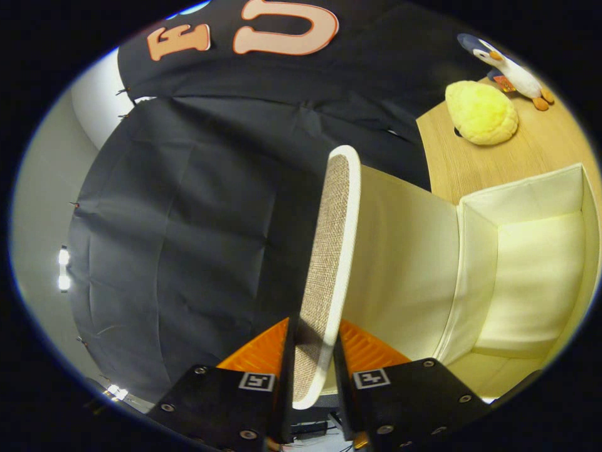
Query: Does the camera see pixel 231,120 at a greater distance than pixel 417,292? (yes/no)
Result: Yes.
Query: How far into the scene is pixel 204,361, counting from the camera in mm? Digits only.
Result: 628
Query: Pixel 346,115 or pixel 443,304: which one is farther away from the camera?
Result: pixel 346,115
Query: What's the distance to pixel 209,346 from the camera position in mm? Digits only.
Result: 649
